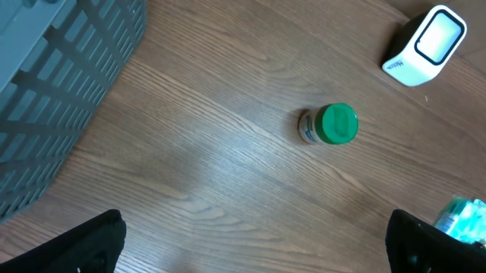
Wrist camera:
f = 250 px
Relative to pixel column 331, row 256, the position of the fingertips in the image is higher.
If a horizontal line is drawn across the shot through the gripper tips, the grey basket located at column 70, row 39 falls above it.
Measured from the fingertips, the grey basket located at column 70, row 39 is 8 inches away.
